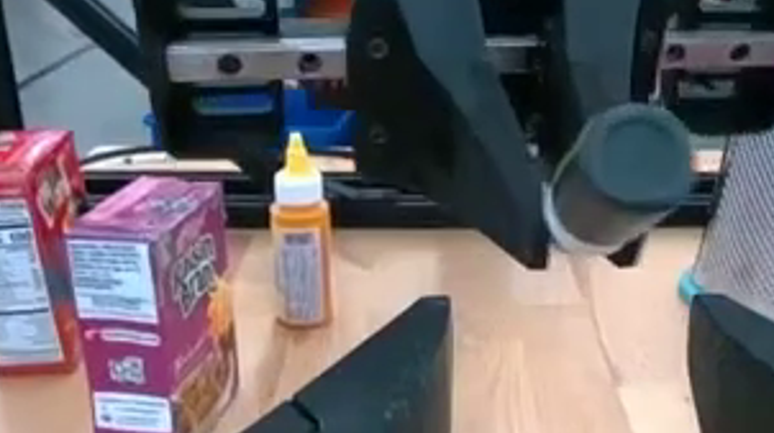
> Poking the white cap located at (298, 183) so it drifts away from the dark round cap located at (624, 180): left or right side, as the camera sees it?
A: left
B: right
B: right
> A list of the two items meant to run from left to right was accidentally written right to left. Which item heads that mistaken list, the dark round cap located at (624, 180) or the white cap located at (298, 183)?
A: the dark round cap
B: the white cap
A: the dark round cap
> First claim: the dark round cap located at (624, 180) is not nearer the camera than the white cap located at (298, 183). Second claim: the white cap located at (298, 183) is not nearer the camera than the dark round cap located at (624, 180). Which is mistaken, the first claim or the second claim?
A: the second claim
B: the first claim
B: the first claim
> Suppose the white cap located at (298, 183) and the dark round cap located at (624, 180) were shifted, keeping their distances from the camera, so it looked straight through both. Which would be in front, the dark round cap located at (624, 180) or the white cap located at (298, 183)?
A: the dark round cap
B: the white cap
A: the dark round cap
